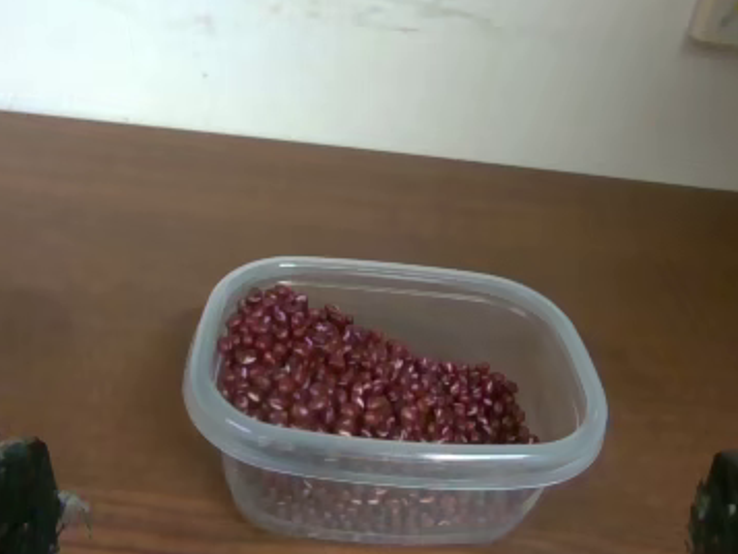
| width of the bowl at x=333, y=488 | 15.6 cm |
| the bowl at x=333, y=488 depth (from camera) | 24.8 cm |
